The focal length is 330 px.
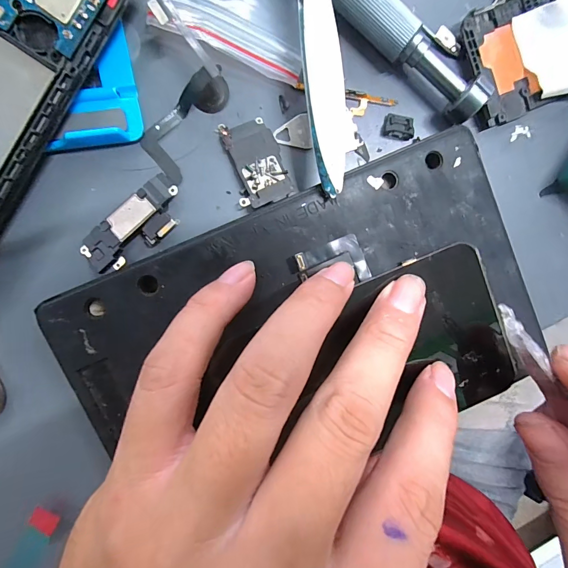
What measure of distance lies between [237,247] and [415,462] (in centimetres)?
9.1

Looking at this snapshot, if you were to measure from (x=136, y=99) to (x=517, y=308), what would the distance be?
17.6cm

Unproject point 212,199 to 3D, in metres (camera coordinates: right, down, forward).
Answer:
(-0.030, -0.035, 0.135)

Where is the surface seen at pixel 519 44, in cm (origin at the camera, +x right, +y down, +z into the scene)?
(10.4, -10.5, 14.4)

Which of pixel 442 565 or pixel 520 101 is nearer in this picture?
pixel 520 101

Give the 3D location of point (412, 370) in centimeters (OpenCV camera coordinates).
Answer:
(5.2, 3.5, 13.2)

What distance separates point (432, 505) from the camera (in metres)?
0.09

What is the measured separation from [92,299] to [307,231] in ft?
0.27

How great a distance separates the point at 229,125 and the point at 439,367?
128 millimetres

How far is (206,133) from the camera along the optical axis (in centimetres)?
13.3

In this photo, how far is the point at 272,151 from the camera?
0.13 metres

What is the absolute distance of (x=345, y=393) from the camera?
0.312ft

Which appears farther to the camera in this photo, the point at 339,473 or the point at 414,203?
the point at 414,203

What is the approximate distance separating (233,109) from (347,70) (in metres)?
0.05

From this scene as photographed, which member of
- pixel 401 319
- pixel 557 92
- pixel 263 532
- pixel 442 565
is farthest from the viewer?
pixel 442 565

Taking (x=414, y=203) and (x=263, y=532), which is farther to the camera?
(x=414, y=203)

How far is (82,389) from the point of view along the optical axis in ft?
0.39

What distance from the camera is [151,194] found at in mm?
127

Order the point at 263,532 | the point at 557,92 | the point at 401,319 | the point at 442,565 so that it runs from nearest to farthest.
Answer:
the point at 263,532
the point at 401,319
the point at 557,92
the point at 442,565

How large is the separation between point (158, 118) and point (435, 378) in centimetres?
14.8

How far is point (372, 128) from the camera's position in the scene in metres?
0.14

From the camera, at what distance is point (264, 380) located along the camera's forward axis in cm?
8.2

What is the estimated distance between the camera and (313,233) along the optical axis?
12.5 centimetres
